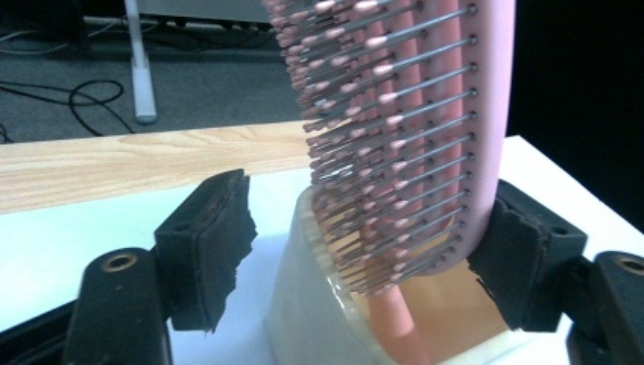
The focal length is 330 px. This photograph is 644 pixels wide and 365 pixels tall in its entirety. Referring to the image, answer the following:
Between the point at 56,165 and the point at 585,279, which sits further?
the point at 56,165

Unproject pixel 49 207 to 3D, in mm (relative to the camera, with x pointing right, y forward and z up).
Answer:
(-184, 221, -17)

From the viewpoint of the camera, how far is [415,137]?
0.072 m

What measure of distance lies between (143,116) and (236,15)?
24.43 inches

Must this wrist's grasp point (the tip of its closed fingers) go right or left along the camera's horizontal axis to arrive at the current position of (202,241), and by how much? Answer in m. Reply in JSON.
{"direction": "left", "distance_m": 0.035}

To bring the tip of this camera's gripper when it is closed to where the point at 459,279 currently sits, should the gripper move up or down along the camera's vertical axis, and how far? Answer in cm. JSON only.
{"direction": "down", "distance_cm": 4.0}

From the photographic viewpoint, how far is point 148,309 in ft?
0.178

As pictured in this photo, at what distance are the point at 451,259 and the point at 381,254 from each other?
0.063 ft

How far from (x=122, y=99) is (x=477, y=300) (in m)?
1.470

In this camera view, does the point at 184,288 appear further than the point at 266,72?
No

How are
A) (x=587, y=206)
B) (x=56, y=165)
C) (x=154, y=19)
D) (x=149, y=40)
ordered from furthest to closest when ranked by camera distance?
1. (x=149, y=40)
2. (x=154, y=19)
3. (x=587, y=206)
4. (x=56, y=165)

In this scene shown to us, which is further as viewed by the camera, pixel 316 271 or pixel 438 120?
pixel 316 271

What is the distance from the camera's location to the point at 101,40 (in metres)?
1.533

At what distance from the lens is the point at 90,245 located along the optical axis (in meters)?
0.209

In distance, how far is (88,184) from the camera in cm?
26.2

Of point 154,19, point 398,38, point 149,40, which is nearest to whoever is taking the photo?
point 398,38

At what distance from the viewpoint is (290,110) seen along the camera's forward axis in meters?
1.482

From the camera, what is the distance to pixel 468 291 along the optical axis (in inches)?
6.21

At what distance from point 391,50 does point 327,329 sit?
0.090m

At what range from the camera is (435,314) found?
0.561 feet

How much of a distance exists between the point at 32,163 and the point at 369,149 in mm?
309

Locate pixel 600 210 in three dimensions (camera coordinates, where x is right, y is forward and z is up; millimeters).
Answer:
(313, 367, -31)

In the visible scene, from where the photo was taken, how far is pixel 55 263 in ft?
0.643

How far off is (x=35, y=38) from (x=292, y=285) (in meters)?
1.900

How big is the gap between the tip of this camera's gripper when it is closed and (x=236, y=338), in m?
0.128

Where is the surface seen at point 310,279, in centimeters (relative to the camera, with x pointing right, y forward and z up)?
(-0.4, 11.8, -3.4)

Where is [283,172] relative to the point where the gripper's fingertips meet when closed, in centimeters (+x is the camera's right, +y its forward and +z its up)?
(-4.4, 18.4, 1.7)
